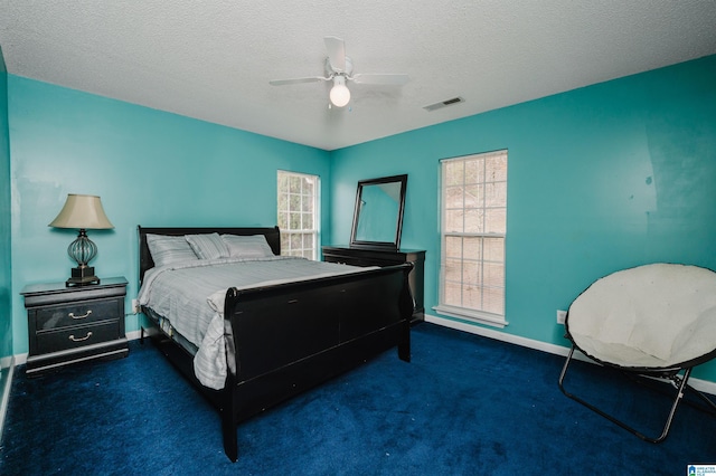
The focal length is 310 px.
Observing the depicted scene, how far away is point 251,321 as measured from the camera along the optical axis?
1740 millimetres

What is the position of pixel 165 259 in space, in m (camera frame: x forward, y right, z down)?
(3.12, -1.95, 0.22)

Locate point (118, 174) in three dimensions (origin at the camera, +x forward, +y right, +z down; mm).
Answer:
(3156, -2452, -646)

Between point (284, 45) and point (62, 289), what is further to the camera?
point (62, 289)

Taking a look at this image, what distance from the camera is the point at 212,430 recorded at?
1.85 m

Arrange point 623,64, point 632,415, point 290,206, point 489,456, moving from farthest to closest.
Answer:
1. point 290,206
2. point 623,64
3. point 632,415
4. point 489,456

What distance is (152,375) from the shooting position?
2.50m

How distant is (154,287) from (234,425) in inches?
67.0

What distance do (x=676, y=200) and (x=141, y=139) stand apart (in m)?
4.92

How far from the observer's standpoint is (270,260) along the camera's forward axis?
3.59 m

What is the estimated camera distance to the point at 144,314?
3.19m

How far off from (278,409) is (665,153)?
138 inches

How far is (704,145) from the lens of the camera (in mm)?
2309

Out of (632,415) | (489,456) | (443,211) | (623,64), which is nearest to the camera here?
(489,456)

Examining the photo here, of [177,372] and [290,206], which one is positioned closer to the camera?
[177,372]

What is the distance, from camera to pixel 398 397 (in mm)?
2217

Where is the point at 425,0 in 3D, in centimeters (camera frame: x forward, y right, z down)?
(171, 37, -132)

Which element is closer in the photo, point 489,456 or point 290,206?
point 489,456

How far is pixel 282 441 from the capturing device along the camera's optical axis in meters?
1.76

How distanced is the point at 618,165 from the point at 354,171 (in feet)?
10.6

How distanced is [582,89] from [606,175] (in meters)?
0.82

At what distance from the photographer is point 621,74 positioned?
2.55 metres

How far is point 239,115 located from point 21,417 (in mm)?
3103
